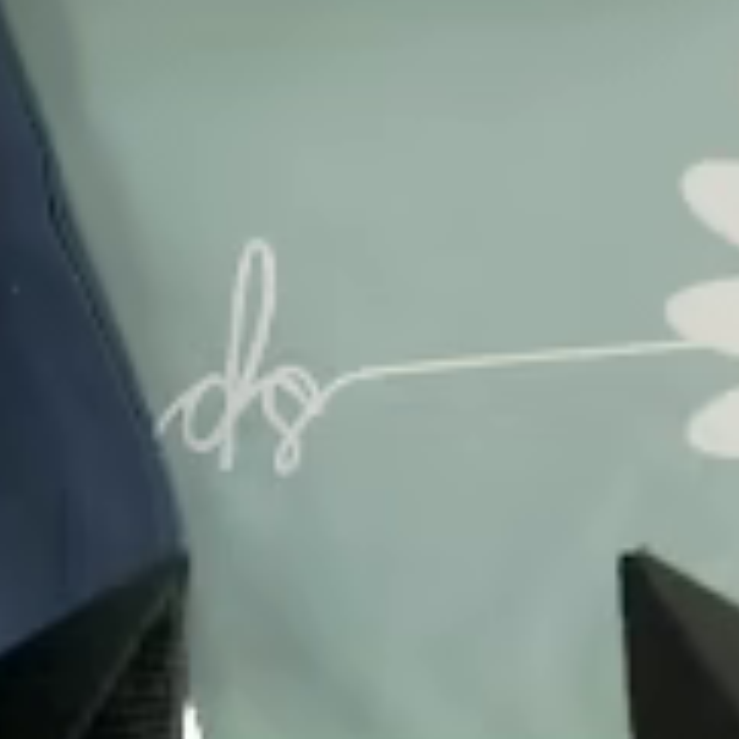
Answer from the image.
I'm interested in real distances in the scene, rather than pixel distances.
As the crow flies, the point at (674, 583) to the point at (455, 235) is 8.2 centimeters.
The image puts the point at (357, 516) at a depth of 26.7 centimeters.
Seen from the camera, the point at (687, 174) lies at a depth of 22.7 centimeters.
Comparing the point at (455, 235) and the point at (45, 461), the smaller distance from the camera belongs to the point at (455, 235).
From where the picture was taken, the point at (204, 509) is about 27.7 centimeters away.
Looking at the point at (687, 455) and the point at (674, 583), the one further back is the point at (687, 455).
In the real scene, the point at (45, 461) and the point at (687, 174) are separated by 13.7 centimeters, point to point.
